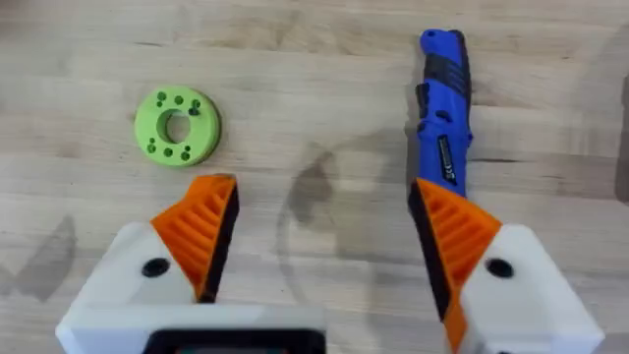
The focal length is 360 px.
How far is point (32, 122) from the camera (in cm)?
41.7
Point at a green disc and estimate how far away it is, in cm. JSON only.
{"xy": [171, 99], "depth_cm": 38.6}
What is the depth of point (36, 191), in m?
0.42
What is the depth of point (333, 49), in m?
0.40
